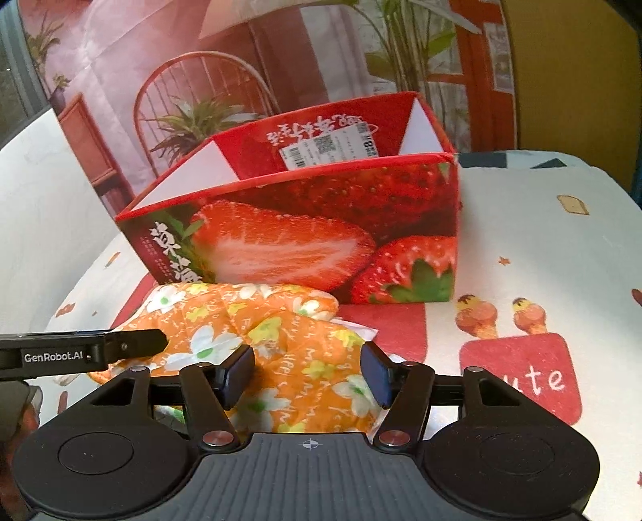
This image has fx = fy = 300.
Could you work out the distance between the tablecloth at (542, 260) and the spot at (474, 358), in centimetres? 13.5
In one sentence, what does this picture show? A black two-fingered gripper is reaching toward a bunched-up orange floral cloth beside a red strawberry-printed box on a patterned table covering.
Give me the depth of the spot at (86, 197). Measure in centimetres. 93.4
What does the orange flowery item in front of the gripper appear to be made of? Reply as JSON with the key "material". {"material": "fabric"}
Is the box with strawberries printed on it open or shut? Open at the top
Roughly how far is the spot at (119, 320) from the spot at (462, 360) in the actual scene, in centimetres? 40.5
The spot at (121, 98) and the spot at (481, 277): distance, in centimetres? 87.6
